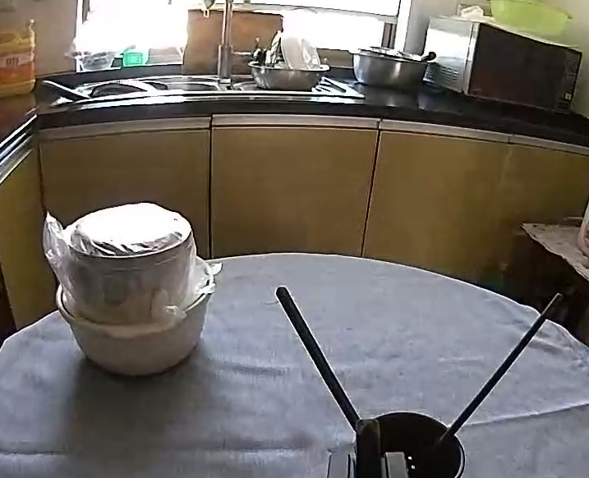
In camera coordinates, pixel <407, 15> has a depth of 5.7 feet.
The distance from the camera to pixel <416, 33> is 5.8 feet.
From where the picture was taken, pixel <461, 364> is about 1.9 feet away.
Along the camera's viewing axis, pixel <292, 167> is 4.2 feet out.
The scene depth at pixel <525, 384> is 1.8 feet.
The camera is separated from pixel <130, 190> by 3.9 feet.
As far as I can tell, pixel <506, 54> is 4.7 feet from the camera.
The direct distance between pixel <407, 15> and pixel <292, 167> works out to 3.0 feet.
